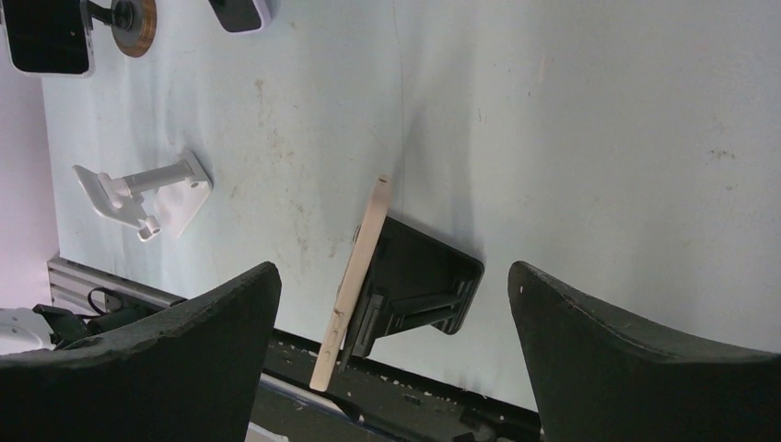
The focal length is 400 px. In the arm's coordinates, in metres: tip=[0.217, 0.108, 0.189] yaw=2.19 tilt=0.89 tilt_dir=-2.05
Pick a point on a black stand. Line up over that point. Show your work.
Black stand: at (421, 281)
Where the gripper would land: (512, 219)
Error right in the image ~ -0.067 m
Error up in the image ~ -0.051 m
Image right, in the arm's axes = (cos(yaw), sin(yaw)) = (cos(2.19), sin(2.19)) = (-0.580, 0.814)
Image up, in the arm's axes = (-sin(yaw), cos(yaw)) = (-0.814, -0.580)
Move = error right * image right + error up * image up = -0.067 * (-0.580, 0.814) + (-0.051) * (-0.814, -0.580) = (0.080, -0.025) m
Target = tip + move = (0.217, 0.108) + (0.080, -0.025) = (0.297, 0.083) m
Length of the move = sqrt(0.080**2 + (-0.025)**2) = 0.084 m
Lined up before moving (within 0.02 m)? 0.084 >= 0.02, so no
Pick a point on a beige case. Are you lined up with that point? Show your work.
Beige case: at (369, 229)
Where the gripper would land: (512, 219)
Error right in the image ~ -0.056 m
Error up in the image ~ 0.003 m
Image right, in the arm's axes = (cos(yaw), sin(yaw)) = (cos(2.19), sin(2.19)) = (-0.580, 0.814)
Image up, in the arm's axes = (-sin(yaw), cos(yaw)) = (-0.814, -0.580)
Move = error right * image right + error up * image up = -0.056 * (-0.580, 0.814) + 0.003 * (-0.814, -0.580) = (0.030, -0.047) m
Target = tip + move = (0.217, 0.108) + (0.030, -0.047) = (0.247, 0.061) m
Length of the move = sqrt(0.030**2 + (-0.047)**2) = 0.056 m
Lined up (within 0.02 m)? 0.056 >= 0.02, so no
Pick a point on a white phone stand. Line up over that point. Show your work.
White phone stand: at (180, 181)
Where the gripper would land: (512, 219)
Error right in the image ~ -0.364 m
Error up in the image ~ 0.031 m
Image right, in the arm's axes = (cos(yaw), sin(yaw)) = (cos(2.19), sin(2.19)) = (-0.580, 0.814)
Image up, in the arm's axes = (-sin(yaw), cos(yaw)) = (-0.814, -0.580)
Move = error right * image right + error up * image up = -0.364 * (-0.580, 0.814) + 0.031 * (-0.814, -0.580) = (0.186, -0.314) m
Target = tip + move = (0.217, 0.108) + (0.186, -0.314) = (0.403, -0.206) m
Length of the move = sqrt(0.186**2 + (-0.314)**2) = 0.365 m
Lined up before moving (within 0.02 m)? 0.365 >= 0.02, so no
